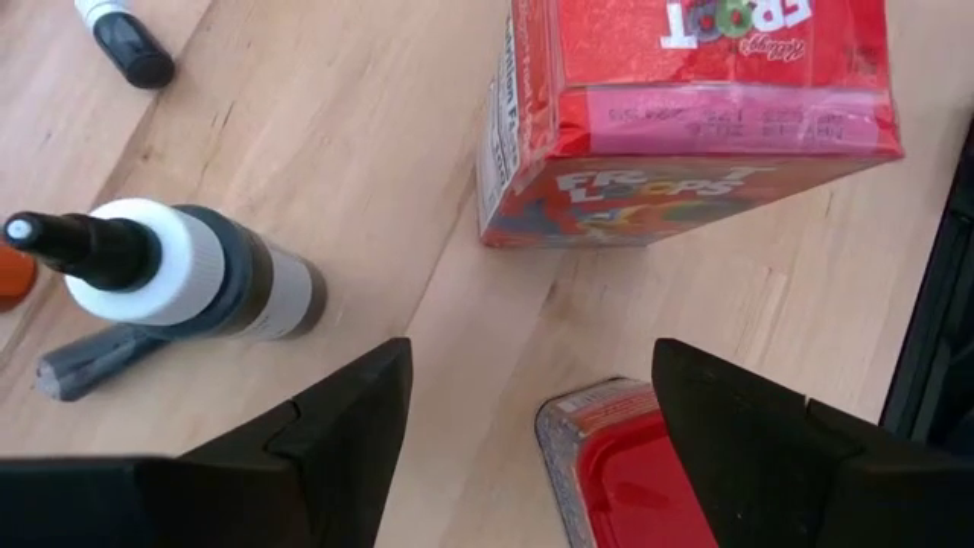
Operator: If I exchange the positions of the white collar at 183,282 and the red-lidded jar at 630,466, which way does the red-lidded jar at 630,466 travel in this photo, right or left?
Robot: left
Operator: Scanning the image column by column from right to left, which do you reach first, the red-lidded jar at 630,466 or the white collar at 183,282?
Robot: the red-lidded jar
